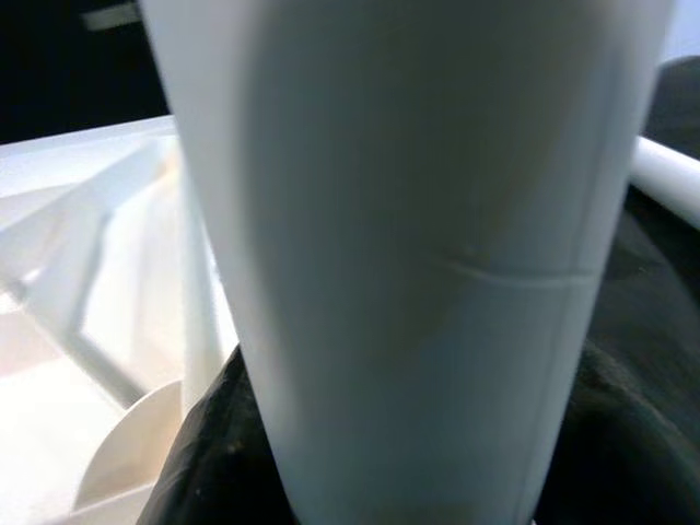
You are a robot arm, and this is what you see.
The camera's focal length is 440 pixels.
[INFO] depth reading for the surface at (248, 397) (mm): 64
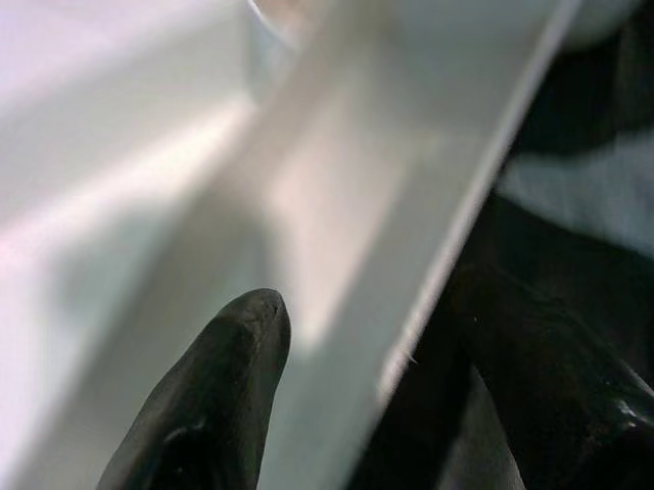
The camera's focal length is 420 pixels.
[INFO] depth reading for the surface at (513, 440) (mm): 73
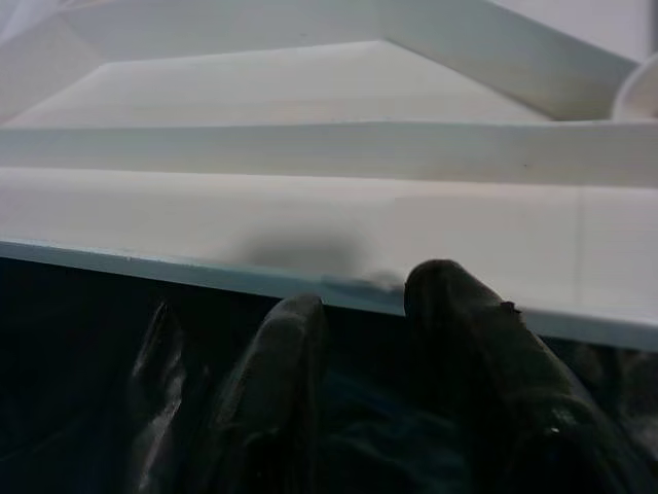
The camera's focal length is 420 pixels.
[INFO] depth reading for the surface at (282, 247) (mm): 156
